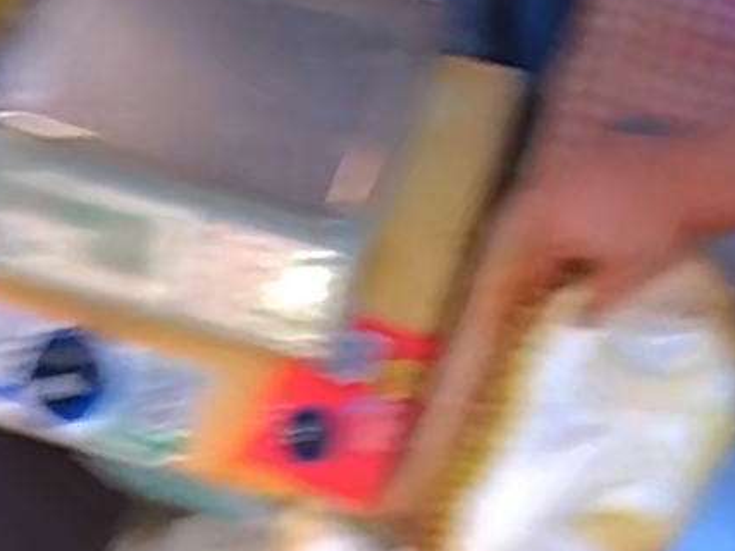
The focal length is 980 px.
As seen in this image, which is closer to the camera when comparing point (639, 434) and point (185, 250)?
point (639, 434)

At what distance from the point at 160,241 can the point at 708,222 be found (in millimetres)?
505

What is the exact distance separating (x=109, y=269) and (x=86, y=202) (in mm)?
60

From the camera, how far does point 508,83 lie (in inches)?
39.34

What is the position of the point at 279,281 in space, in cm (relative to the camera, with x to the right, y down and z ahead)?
(-7.1, 0.5, 82.8)

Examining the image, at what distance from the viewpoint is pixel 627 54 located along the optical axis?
79.2 centimetres

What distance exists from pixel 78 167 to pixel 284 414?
0.259m

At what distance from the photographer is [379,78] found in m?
1.088

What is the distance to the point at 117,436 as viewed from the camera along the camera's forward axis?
84.6cm

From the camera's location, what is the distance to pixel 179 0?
1.039m

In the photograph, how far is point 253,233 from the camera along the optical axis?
2.680 ft

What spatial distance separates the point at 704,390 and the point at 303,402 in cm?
38.0

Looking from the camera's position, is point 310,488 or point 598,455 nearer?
point 598,455

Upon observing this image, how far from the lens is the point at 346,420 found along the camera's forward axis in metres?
0.838

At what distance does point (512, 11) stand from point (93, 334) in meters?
0.540

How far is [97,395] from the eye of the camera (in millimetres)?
857

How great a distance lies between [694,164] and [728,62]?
1.223 ft

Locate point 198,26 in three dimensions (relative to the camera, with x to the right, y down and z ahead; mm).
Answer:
(-172, -258, 1055)

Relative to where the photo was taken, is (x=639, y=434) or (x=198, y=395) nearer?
(x=639, y=434)

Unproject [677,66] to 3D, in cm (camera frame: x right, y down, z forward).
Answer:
(25.3, -17.1, 78.4)

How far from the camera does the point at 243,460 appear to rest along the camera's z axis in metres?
0.831
